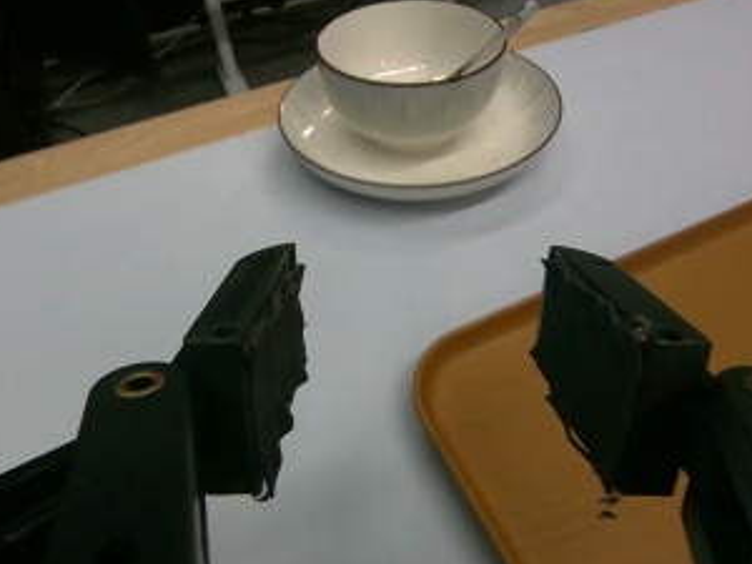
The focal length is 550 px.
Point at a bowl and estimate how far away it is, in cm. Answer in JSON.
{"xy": [394, 43], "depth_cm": 36.5}
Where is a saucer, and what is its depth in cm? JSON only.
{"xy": [482, 156], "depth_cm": 34.6}
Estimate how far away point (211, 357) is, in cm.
7.4
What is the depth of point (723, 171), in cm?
33.3
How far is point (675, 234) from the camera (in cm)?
28.1
